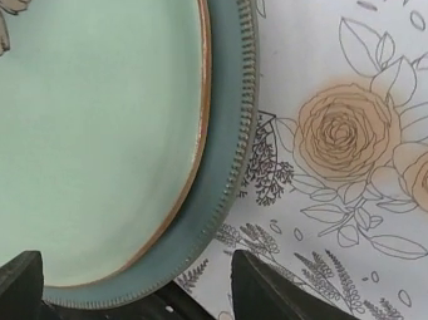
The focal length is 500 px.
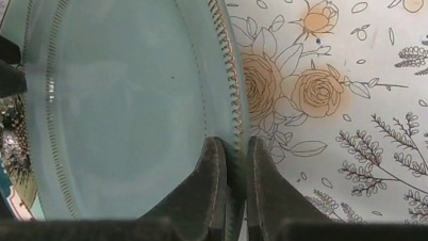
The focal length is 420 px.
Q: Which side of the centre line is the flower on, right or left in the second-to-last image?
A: right
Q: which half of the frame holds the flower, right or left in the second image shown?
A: right
